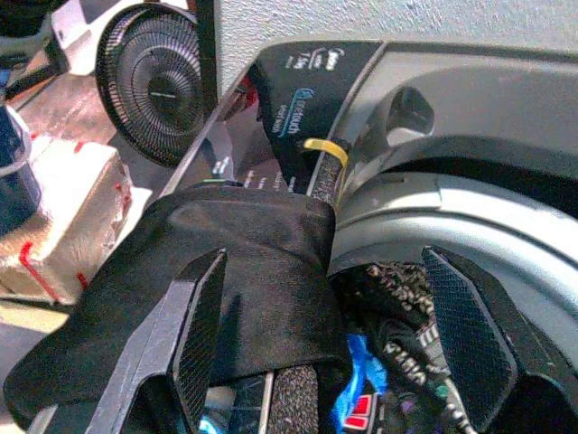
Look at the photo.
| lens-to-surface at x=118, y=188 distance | 1.221 metres |
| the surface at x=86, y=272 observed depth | 1.115 metres |
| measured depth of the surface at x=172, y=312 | 0.082 metres |
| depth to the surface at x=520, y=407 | 0.069 metres |
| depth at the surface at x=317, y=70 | 0.303 metres |
